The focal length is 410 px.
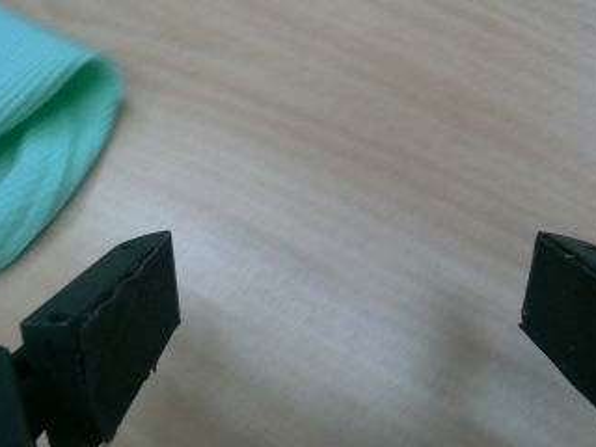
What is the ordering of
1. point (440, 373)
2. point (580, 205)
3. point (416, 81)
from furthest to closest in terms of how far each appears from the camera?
point (416, 81) → point (580, 205) → point (440, 373)

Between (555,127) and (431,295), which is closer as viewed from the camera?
(431,295)

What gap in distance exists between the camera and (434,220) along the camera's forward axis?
12.6 cm

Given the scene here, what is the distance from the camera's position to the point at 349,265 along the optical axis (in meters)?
0.12

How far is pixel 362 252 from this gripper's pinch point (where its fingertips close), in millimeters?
12

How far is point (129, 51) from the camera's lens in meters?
0.16

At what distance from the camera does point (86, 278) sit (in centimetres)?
7.0

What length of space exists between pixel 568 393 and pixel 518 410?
0.02 metres

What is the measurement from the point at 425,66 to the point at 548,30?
0.06 meters

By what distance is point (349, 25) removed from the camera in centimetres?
16.0

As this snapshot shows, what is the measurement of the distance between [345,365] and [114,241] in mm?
77

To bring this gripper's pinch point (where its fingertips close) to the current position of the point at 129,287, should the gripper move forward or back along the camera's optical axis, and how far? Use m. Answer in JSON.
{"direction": "back", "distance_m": 0.040}

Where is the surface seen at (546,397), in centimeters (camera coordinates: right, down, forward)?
(6.6, 4.7, 10.5)

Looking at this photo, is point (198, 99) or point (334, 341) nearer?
point (334, 341)

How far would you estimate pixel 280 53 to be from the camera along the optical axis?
15.5 centimetres

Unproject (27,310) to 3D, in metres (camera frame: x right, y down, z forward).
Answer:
(-0.076, 0.024, 0.116)

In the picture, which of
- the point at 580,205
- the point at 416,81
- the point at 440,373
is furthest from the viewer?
the point at 416,81

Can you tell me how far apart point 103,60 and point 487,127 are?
135mm

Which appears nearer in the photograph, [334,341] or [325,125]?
[334,341]

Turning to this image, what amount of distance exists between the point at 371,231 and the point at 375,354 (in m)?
0.04

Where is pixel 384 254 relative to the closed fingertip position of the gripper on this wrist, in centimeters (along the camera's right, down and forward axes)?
(1.2, 0.3, 0.9)

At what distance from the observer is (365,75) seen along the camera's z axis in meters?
0.15

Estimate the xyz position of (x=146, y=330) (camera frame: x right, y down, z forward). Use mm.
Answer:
(-29, 20, 78)

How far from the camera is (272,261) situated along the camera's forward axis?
121 millimetres

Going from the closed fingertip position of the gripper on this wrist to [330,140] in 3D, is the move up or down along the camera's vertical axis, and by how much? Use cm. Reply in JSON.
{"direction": "up", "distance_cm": 3.5}

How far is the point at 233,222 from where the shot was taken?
126 mm
